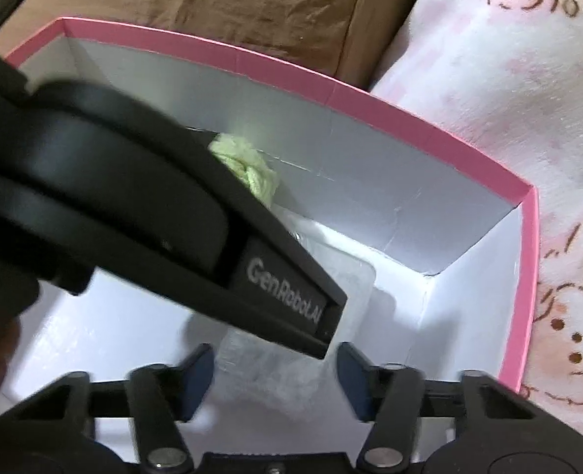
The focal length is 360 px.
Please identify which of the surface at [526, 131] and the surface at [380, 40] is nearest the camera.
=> The surface at [526, 131].
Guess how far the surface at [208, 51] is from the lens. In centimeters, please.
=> 15.4 centimeters.
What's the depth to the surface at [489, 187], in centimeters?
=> 14.6 centimeters.
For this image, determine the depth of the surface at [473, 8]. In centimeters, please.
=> 13.4 centimeters.
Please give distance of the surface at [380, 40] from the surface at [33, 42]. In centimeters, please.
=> 20.5 centimeters.
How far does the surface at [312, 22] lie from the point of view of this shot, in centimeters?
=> 17.1 centimeters.
